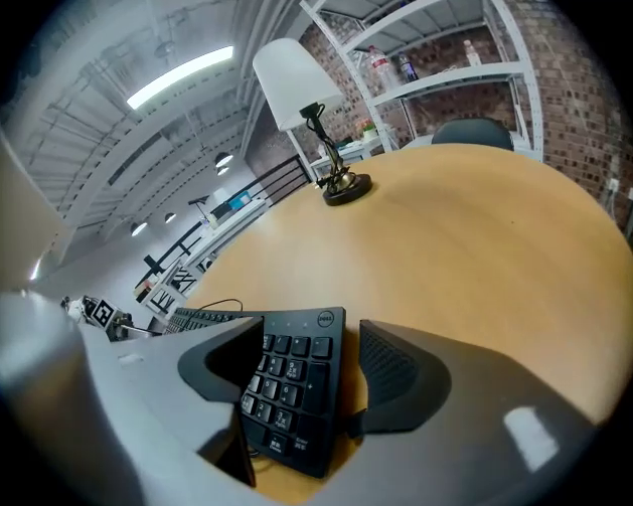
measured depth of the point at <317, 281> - 8.0 inches
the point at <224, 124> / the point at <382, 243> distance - 203.9 inches
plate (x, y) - no plate in this image
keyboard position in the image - <294, 381>
